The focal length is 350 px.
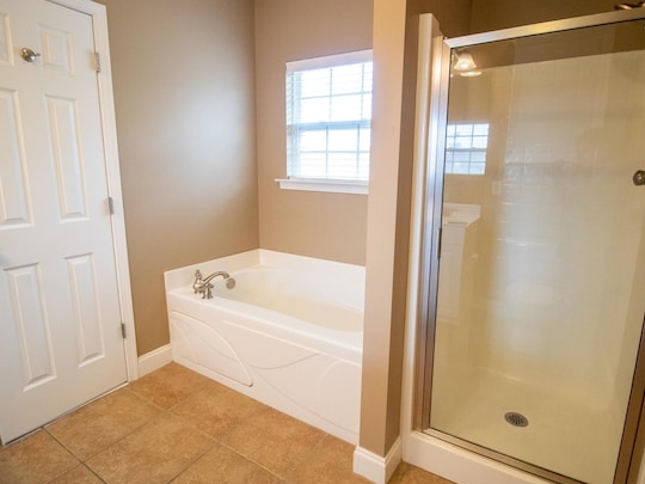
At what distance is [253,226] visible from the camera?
3107 millimetres

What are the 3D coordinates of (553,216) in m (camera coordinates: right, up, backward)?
(1.39, 0.15, -2.05)

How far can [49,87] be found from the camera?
1793 mm

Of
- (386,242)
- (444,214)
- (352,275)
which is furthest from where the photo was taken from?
(352,275)

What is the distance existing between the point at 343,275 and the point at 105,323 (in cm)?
159

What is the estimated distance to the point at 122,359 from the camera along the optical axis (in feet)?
7.42

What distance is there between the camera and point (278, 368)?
1964 millimetres

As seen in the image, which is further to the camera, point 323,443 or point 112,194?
point 112,194

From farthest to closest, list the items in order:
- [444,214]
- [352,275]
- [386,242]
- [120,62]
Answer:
1. [352,275]
2. [120,62]
3. [444,214]
4. [386,242]

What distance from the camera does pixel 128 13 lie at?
81.1 inches

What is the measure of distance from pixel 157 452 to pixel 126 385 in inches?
28.0

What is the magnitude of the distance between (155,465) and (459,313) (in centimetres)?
172

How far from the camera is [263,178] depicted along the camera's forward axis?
3038 mm

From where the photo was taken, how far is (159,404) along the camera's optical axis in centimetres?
209

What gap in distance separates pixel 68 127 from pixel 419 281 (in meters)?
1.95

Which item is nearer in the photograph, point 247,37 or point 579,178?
point 579,178

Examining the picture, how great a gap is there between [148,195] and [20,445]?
1447mm

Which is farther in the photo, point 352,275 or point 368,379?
point 352,275

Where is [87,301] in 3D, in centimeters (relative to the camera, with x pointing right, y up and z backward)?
(-134, -34, -206)

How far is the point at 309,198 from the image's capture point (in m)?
2.81

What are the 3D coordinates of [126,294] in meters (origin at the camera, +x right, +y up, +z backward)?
(-1.22, -0.33, -2.23)

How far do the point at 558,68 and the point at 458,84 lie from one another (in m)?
0.81

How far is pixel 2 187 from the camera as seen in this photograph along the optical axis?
66.6 inches
